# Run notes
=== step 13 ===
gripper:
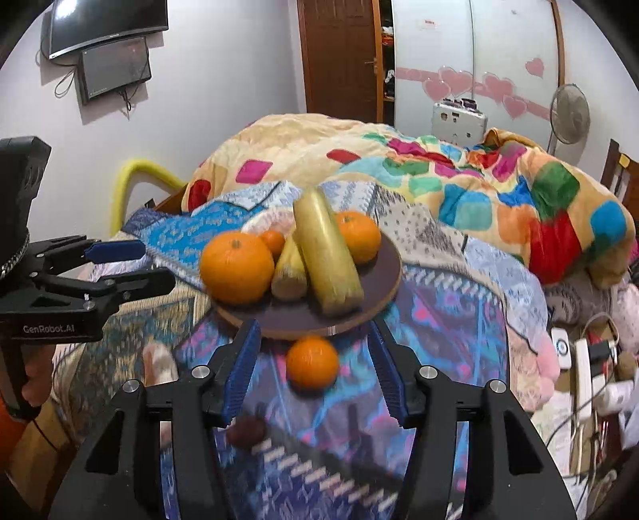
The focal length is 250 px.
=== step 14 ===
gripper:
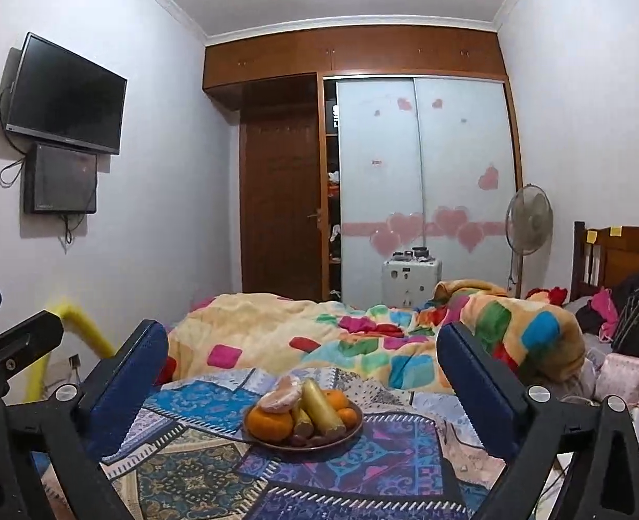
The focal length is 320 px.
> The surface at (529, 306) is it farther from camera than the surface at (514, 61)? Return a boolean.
False
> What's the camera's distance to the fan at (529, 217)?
1636 mm.
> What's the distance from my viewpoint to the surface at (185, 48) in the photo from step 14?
2015 mm.
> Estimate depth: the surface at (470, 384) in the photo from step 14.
91 mm.
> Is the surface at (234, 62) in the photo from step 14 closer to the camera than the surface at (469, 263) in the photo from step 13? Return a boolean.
False
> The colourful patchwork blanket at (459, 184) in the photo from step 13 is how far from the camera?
463 mm.
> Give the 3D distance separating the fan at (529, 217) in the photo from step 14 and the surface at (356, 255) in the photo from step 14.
1264 mm.
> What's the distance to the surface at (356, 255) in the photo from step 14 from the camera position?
2381 mm.
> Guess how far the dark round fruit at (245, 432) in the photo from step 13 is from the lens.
136 mm.
